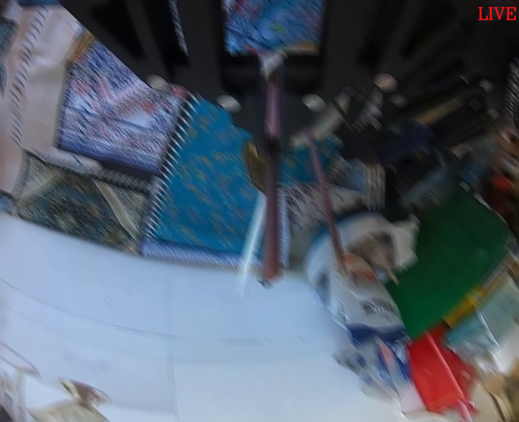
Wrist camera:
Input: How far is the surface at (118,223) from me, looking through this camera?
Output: 29.0 cm
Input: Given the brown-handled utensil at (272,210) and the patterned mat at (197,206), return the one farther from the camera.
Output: the patterned mat
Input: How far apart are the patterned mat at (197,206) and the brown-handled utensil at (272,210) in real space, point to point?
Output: 25.2 cm
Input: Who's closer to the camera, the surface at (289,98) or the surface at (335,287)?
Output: the surface at (289,98)
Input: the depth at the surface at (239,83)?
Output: 7.0 cm
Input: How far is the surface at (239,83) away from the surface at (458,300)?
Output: 44.9 cm
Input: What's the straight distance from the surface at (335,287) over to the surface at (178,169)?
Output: 26.6 cm
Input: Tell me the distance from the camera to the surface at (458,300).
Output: 26.1 cm
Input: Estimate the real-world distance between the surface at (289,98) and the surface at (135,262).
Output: 29.4 cm
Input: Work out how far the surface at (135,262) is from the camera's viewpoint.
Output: 27.7 cm
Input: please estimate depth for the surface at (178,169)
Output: 28.5 cm
